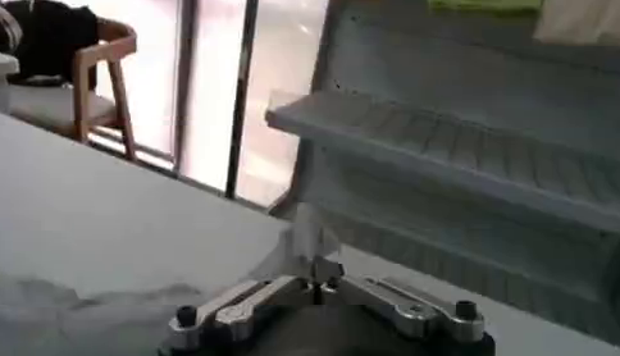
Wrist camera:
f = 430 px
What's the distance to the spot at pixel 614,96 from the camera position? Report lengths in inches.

That's 40 inches.

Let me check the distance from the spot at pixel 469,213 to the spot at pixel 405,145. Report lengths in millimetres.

They're about 425 millimetres apart.

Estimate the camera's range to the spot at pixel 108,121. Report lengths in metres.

Approximately 1.54 metres.

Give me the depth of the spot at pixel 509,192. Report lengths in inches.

32 inches.

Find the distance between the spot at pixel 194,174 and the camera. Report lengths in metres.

Approximately 1.90 metres.

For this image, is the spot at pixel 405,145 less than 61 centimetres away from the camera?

No

